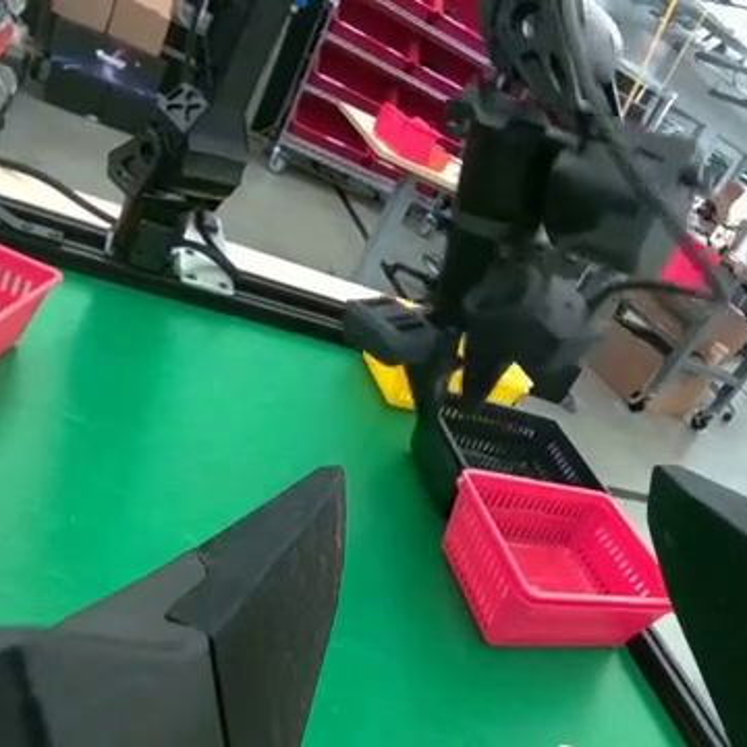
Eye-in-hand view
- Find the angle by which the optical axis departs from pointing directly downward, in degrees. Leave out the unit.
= 64
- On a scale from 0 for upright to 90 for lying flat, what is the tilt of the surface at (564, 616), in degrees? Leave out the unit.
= 10
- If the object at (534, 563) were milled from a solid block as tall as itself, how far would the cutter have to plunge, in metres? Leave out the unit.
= 0.05
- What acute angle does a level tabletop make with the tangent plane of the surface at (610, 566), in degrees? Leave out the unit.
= 82
